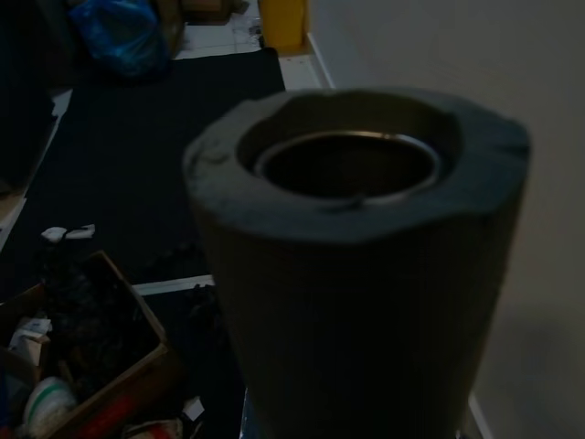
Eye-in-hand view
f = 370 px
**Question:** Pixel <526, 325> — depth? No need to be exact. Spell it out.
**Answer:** Four hundred seventy-eight millimetres.

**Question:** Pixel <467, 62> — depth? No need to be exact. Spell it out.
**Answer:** Five hundred fifteen millimetres.

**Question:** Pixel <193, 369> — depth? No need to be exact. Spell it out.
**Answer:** Seven hundred eighty-three millimetres.

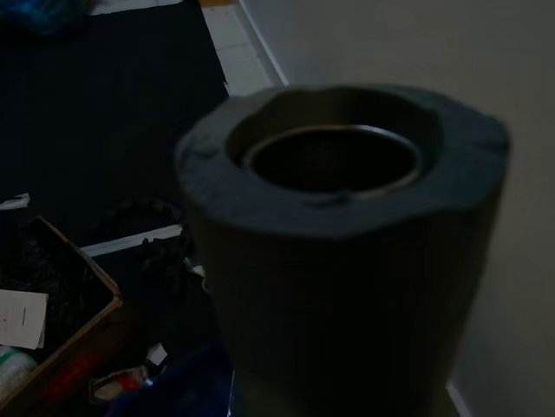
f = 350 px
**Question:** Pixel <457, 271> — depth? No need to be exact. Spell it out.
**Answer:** Sixty-six millimetres.

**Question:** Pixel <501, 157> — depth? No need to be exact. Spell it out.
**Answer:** Sixty-seven millimetres.

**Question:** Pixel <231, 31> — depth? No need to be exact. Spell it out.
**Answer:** One thousand four hundred thirty-seven millimetres.

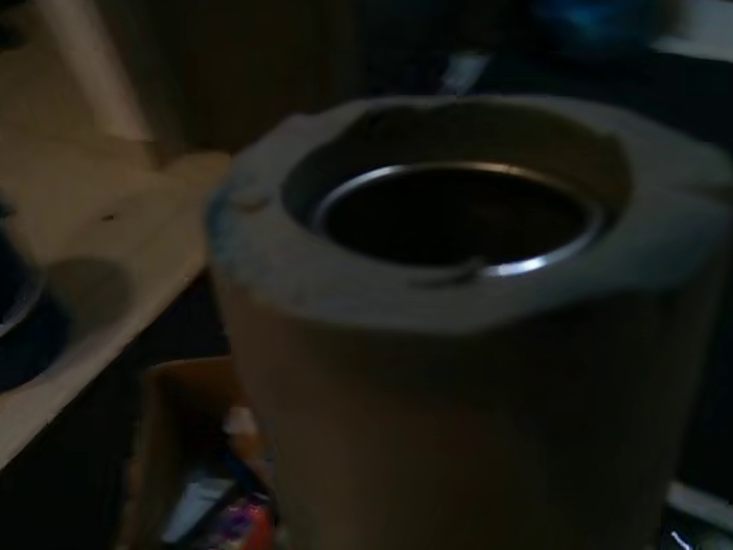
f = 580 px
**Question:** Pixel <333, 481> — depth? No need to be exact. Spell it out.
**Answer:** Eighty-three millimetres.

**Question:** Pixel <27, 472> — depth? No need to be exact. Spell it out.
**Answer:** Eight hundred ninety-six millimetres.

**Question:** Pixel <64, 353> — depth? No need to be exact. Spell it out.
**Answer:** One thousand thirty-nine millimetres.

